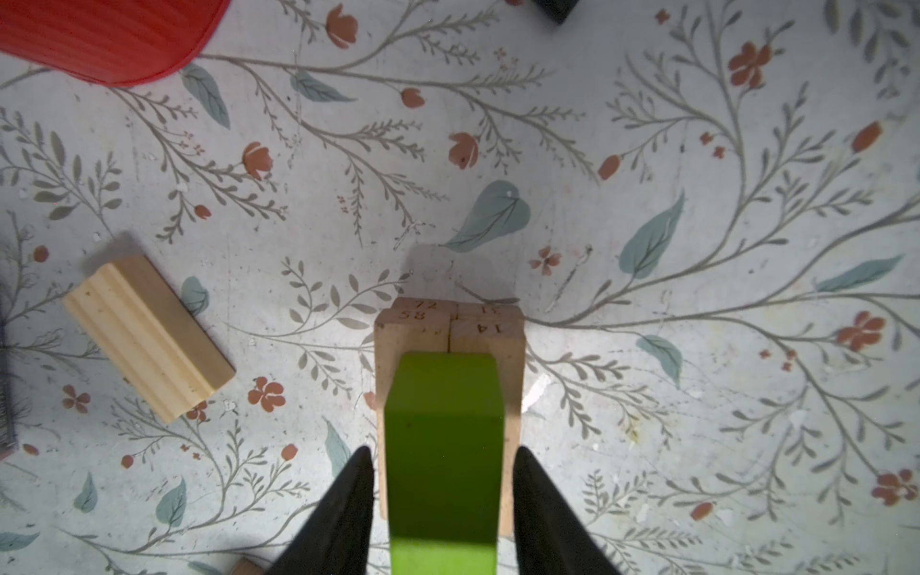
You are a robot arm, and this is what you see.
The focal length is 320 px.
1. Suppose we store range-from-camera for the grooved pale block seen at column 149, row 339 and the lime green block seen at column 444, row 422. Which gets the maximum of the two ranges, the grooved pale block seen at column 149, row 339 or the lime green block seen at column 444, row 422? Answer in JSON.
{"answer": "the grooved pale block"}
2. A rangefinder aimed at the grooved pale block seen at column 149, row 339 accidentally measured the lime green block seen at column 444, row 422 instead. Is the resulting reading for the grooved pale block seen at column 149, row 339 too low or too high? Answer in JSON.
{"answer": "too low"}
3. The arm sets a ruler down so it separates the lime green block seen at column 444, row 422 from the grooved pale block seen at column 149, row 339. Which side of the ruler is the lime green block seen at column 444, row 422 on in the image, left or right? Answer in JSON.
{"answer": "right"}
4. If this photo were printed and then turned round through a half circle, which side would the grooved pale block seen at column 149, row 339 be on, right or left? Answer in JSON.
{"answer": "right"}
